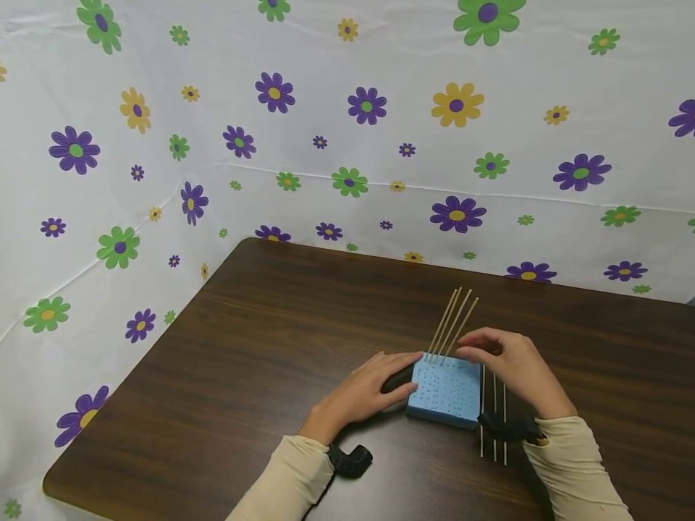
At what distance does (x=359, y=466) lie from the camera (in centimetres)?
44.4

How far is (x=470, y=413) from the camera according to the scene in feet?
1.551

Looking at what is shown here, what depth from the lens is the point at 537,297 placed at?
68.9 cm

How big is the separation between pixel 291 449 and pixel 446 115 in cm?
55.5

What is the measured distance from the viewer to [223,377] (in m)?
0.567

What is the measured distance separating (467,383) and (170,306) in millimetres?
550

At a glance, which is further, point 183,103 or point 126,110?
point 183,103

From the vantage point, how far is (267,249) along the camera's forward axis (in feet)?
2.740

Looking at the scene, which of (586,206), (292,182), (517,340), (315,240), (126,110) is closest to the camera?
(517,340)

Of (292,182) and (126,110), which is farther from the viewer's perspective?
(292,182)

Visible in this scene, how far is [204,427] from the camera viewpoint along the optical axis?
505 millimetres

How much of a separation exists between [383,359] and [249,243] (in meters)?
0.497

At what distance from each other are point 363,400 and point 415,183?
406 mm

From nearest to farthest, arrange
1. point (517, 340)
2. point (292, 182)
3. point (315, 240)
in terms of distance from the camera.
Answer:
point (517, 340), point (292, 182), point (315, 240)

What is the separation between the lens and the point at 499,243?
0.664 m

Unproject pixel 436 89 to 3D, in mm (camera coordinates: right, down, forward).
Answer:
(126, -269, 476)

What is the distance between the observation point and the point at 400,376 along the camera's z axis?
0.540 m

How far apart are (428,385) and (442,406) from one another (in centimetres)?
3.7

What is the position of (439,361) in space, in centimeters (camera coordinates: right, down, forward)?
(14.5, 17.8, 53.0)

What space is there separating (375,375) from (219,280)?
0.433 m

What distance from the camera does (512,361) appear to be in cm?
42.6

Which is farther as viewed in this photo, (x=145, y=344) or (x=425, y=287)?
(x=425, y=287)

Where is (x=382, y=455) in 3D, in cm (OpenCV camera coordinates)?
(4.8, 30.1, 46.5)
